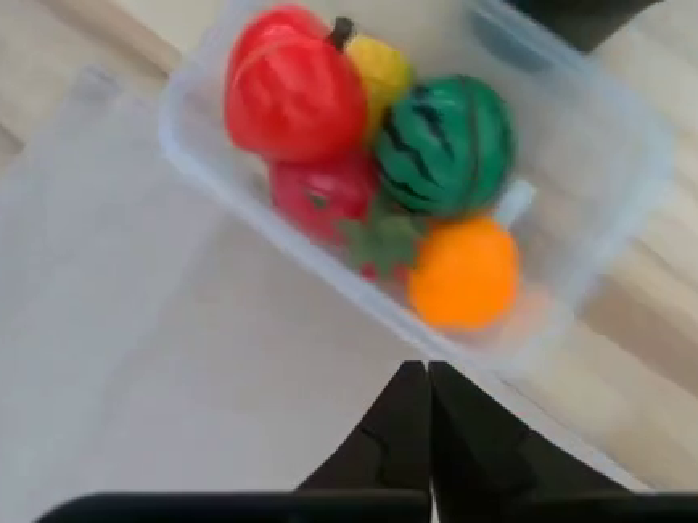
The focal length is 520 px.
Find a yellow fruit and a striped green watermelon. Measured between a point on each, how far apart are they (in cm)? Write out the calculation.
Yellow fruit: at (378, 58), depth ≈ 24.0 cm
Striped green watermelon: at (446, 144), depth ≈ 19.8 cm
Gap across the image ≈ 5.8 cm
Depth gap = 24.0 − 19.8 = 4.2 cm
Total distance = √(gap across the image² + depth gap²) = √(5.8² + 4.2²) = 7.2 cm
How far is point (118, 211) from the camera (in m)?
0.283
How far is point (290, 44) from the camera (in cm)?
18.5
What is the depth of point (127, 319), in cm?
27.9
